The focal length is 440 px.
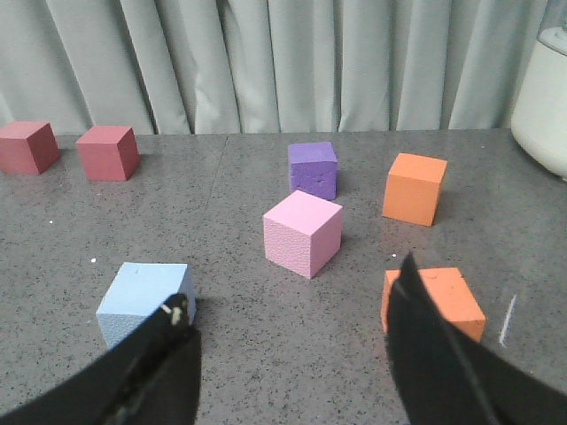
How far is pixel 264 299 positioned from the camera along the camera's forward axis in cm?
43.8

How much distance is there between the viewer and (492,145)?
705mm

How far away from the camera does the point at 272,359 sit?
380 mm

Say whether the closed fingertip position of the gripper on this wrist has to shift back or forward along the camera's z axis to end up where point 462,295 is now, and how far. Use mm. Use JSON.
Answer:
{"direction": "forward", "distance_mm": 237}

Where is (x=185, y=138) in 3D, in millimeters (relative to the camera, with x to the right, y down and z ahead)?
(-165, -110, 757)

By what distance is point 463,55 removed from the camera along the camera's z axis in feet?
2.298

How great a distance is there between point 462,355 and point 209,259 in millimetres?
429

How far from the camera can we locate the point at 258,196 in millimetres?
600

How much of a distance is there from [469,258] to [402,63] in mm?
364

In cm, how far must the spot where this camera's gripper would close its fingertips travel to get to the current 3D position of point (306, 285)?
34.1

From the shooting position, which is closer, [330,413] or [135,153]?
[330,413]

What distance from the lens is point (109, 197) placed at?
604 millimetres

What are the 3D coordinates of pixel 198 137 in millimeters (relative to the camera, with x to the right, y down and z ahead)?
(-142, -112, 759)

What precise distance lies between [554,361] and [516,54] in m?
0.511

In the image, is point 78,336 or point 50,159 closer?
point 78,336

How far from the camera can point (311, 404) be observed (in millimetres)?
344

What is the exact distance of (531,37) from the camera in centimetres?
66.8

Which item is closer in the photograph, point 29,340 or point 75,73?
point 29,340

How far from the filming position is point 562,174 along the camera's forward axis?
23.43 inches

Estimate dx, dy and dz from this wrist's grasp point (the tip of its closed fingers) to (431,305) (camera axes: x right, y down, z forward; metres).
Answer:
(0.030, -0.009, -0.019)

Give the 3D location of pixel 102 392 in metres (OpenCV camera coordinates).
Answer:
(-0.029, 0.031, 0.071)

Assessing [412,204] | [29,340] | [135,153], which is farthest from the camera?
[135,153]

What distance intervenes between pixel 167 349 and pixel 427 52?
693 millimetres

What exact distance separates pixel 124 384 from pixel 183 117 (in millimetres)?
733

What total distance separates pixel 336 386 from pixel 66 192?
46.2 centimetres

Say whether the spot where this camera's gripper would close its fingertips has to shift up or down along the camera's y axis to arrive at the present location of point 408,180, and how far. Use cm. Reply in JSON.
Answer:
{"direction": "up", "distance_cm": 5.8}

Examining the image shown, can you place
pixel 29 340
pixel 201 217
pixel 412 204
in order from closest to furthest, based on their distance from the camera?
pixel 29 340 < pixel 412 204 < pixel 201 217
